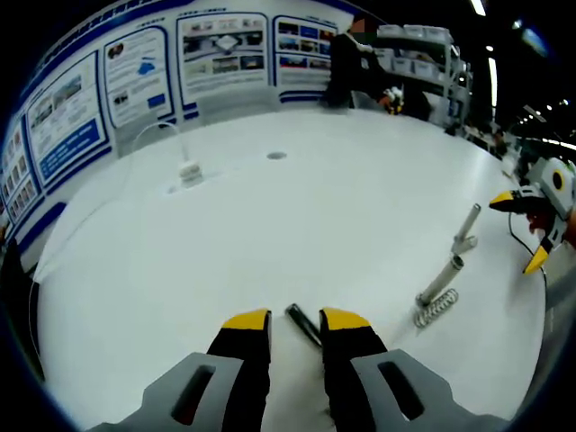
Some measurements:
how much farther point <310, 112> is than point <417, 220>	24.1 inches.
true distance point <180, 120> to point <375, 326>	81.3 inches.
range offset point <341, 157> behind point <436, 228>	6.3 inches.
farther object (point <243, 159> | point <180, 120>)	Point <180, 120>.
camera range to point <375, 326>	4.8 inches.
